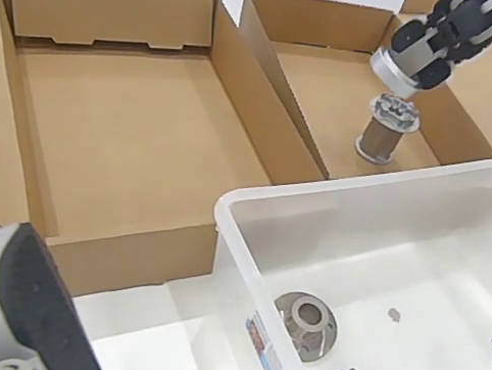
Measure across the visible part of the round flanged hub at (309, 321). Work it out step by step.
Real span ≈ 5.2 cm
Edges: (295, 292), (325, 354)
Apparent span = √((325 − 295)² + (354 − 292)²) = 69 px
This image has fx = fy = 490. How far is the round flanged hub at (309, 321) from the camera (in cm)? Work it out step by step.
Distance = focal length × real span / apparent span = 490 × 5.2 / 69 = 36.9 cm
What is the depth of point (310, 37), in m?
0.622
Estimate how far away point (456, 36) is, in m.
0.345
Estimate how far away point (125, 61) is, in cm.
52.1
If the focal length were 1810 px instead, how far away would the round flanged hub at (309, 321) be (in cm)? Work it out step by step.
Distance = focal length × real span / apparent span = 1810 × 5.2 / 69 = 136.4 cm
